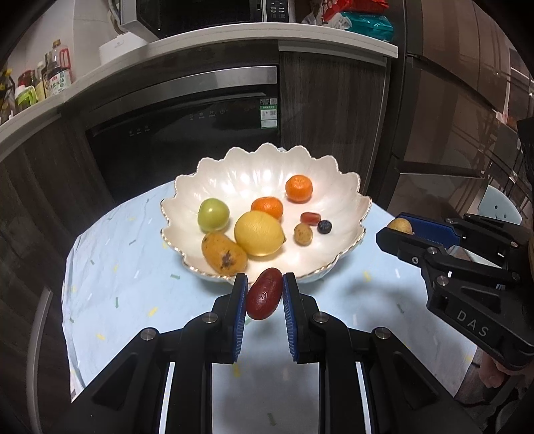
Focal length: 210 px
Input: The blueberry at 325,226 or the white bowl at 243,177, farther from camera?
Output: white bowl
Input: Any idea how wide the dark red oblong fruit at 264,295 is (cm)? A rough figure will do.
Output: 2
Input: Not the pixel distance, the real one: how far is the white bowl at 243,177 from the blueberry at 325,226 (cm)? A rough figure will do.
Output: 17
